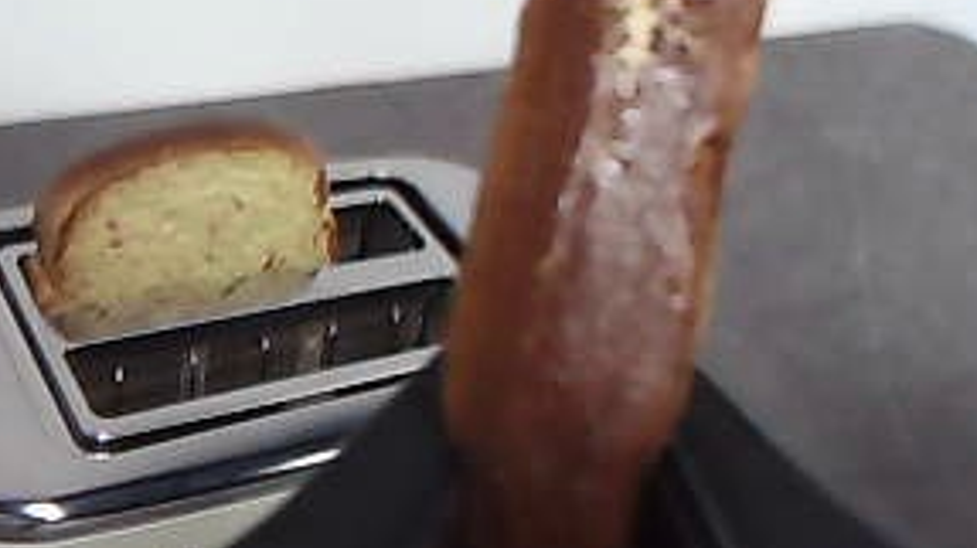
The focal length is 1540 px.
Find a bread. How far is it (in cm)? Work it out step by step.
Position in the image: (628, 226)
Endpoints: (462, 279), (704, 319)
Apparent size = √((704 − 462)² + (319 − 279)²) = 245 px
Real size ≈ 1.6 cm
Depth = focal length × real size ÷ apparent size = 1540 × 1.6 ÷ 245 = 10.1 cm
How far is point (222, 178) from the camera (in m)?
0.527
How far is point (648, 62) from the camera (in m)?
0.101
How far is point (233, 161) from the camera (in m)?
0.527
